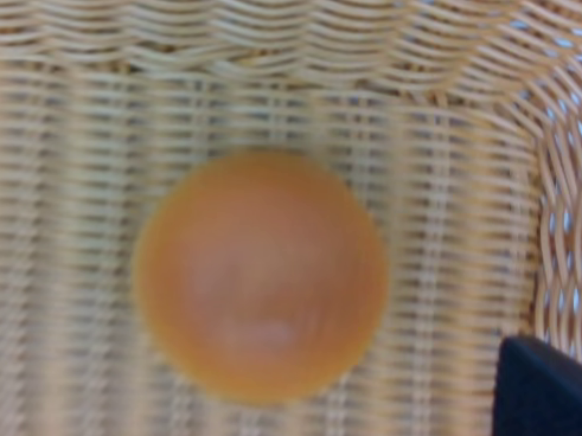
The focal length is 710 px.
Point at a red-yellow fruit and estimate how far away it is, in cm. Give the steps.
Pixel: (260, 274)
Edge pixels: (182, 182), (341, 374)
Apparent size = √((341 - 182)² + (374 - 182)²) = 249 px
Physical size ≈ 6.6 cm
Depth = focal length × physical size / apparent size = 710 × 6.6 / 249 = 18.8 cm
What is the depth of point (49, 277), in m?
0.22
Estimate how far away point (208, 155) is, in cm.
21.8
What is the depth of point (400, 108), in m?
0.22
